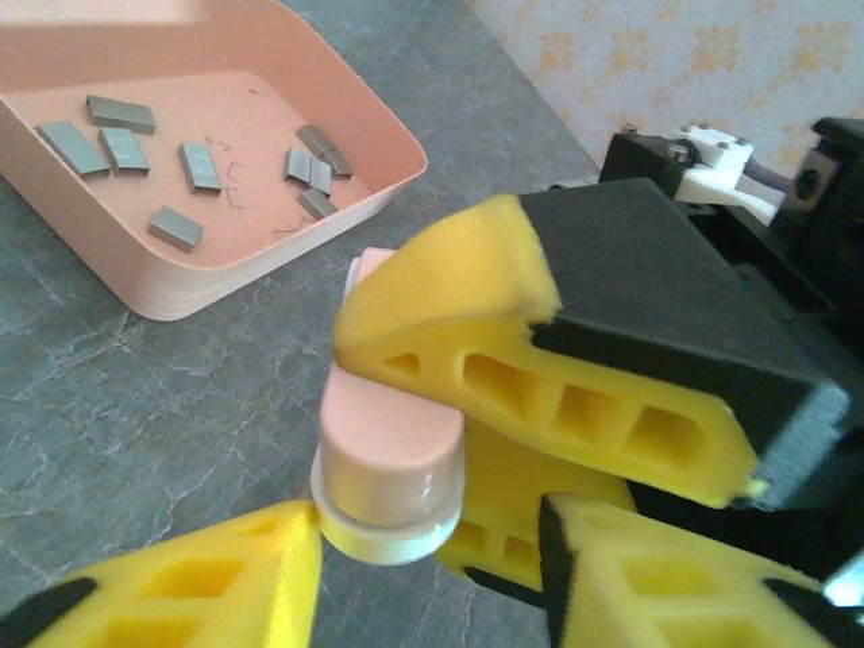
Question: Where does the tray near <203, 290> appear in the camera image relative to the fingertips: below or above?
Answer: In the camera image, the tray near <203, 290> is above the fingertips.

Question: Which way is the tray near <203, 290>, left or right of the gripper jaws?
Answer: Hmm, left.

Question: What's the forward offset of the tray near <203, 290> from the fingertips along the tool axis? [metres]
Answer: About 0.103 metres, forward only.

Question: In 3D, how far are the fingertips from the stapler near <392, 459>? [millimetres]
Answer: roughly 26 millimetres

